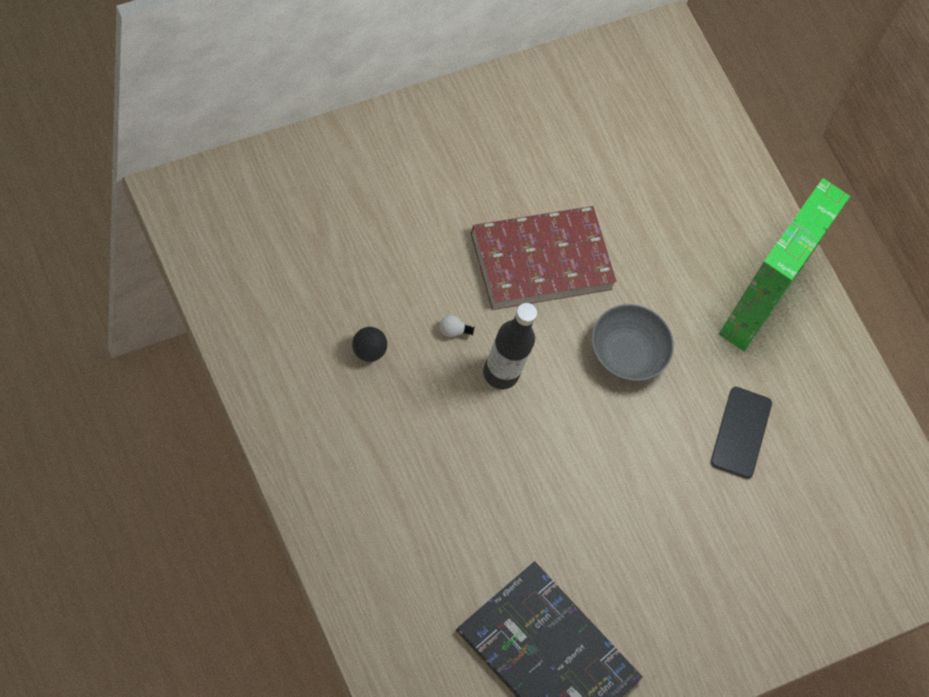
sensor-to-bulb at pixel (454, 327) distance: 3.55 metres.
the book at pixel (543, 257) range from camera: 3.63 metres.
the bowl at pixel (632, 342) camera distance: 3.62 metres.
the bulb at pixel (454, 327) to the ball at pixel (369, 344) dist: 0.15 metres.
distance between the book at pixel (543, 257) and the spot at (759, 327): 0.37 metres.
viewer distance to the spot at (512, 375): 3.51 metres.
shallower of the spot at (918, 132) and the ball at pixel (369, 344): The ball at pixel (369, 344).
